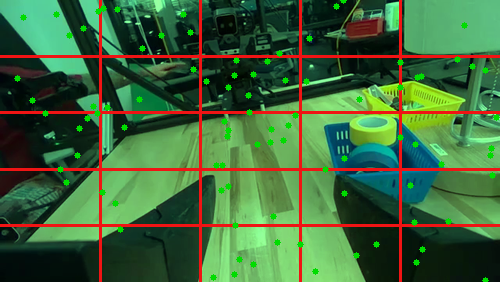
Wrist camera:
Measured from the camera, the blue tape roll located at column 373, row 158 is 0.306 metres away.
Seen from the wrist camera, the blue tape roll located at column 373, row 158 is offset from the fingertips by 0.136 metres right.
